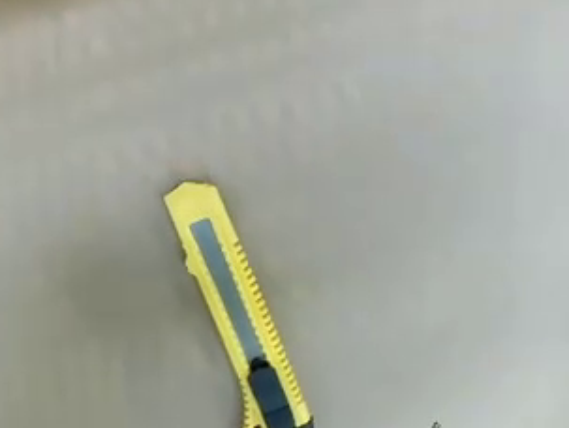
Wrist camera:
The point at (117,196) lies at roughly 11.5 inches from the camera.
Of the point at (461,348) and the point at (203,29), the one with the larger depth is the point at (461,348).
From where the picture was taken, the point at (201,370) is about 12.4 inches away.
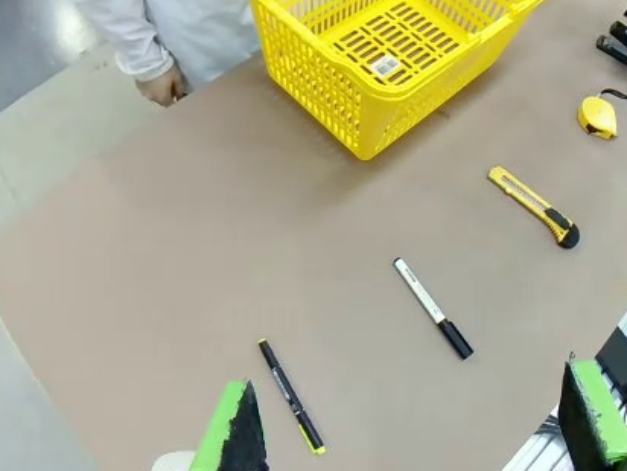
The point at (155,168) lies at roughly 26.1 inches from the camera.
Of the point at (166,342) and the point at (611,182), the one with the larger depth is the point at (611,182).
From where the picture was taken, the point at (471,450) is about 21.6 inches away.
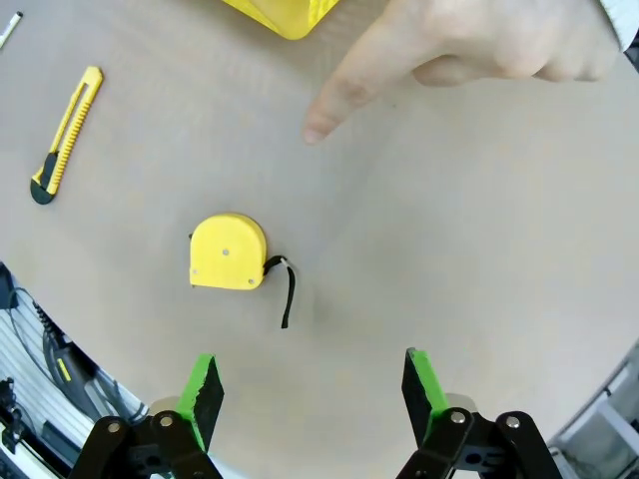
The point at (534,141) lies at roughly 7.9 inches from the camera.
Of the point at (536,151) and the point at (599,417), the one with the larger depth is the point at (599,417).
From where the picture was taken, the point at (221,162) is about 9.4 inches away.
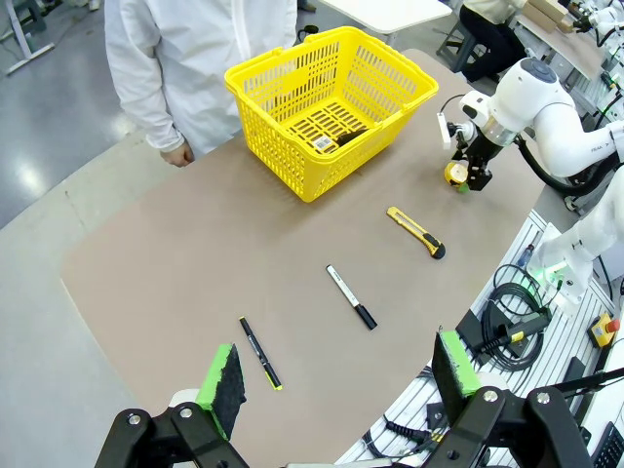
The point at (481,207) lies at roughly 30.2 inches from the camera.
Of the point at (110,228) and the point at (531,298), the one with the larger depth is the point at (531,298).
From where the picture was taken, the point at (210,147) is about 34.6 inches away.
